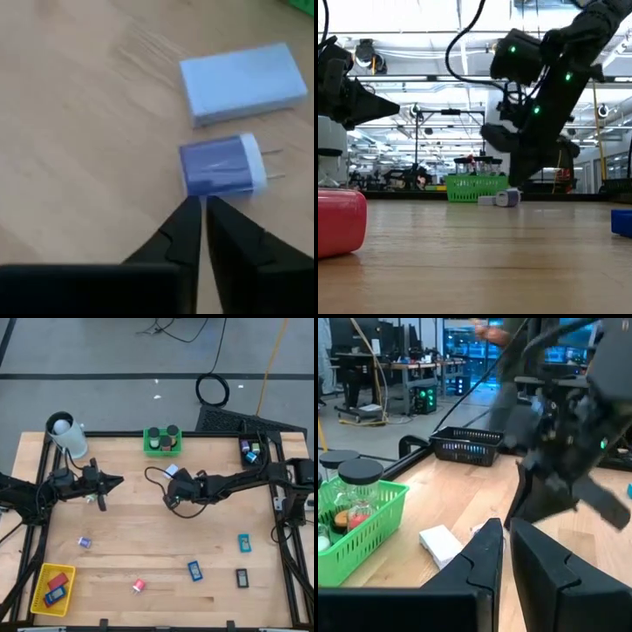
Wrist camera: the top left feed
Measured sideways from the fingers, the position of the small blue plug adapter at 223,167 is 1 cm to the right.
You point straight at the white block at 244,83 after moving 2 cm to the right and 4 cm up.
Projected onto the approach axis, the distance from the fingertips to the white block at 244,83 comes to 6 cm.
